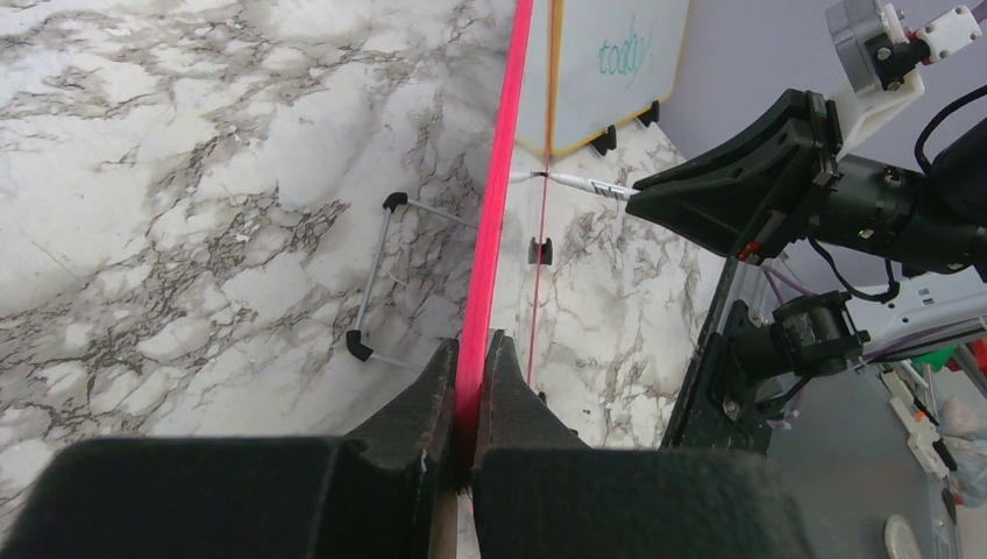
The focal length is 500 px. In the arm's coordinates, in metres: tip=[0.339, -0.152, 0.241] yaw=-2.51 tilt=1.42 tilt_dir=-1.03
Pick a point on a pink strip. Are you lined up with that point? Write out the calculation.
Pink strip: pixel (495, 198)
Spot straight below the gripper: (297, 468)
Error right in the image ~ -0.013 m (measured parallel to the ground, though from here the point appears right of the landing spot)
Error up in the image ~ 0.028 m
Image right, in the arm's axes = (cos(yaw), sin(yaw)) = (cos(-2.51), sin(-2.51)) = (-0.807, -0.590)
Image up, in the arm's axes = (-sin(yaw), cos(yaw)) = (0.590, -0.807)
Move = error right * image right + error up * image up = -0.013 * (-0.807, -0.590) + 0.028 * (0.590, -0.807) = (0.027, -0.015) m
Target = tip + move = (0.339, -0.152) + (0.027, -0.015) = (0.366, -0.167) m
Distance to move = sqrt(0.027**2 + (-0.015)**2) = 0.031 m
Lined up (within 0.02 m)? 0.031 >= 0.02, so no
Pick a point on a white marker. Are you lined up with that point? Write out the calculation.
White marker: pixel (615, 191)
Spot straight below the gripper: (297, 468)
Error right in the image ~ 0.162 m
Error up in the image ~ 0.189 m
Image right, in the arm's axes = (cos(yaw), sin(yaw)) = (cos(-2.51), sin(-2.51)) = (-0.807, -0.590)
Image up, in the arm's axes = (-sin(yaw), cos(yaw)) = (0.590, -0.807)
Move = error right * image right + error up * image up = 0.162 * (-0.807, -0.590) + 0.189 * (0.590, -0.807) = (-0.019, -0.248) m
Target = tip + move = (0.339, -0.152) + (-0.019, -0.248) = (0.320, -0.400) m
Distance to move = sqrt((-0.019)**2 + (-0.248)**2) = 0.249 m
Lined up (within 0.02 m)? 0.249 >= 0.02, so no
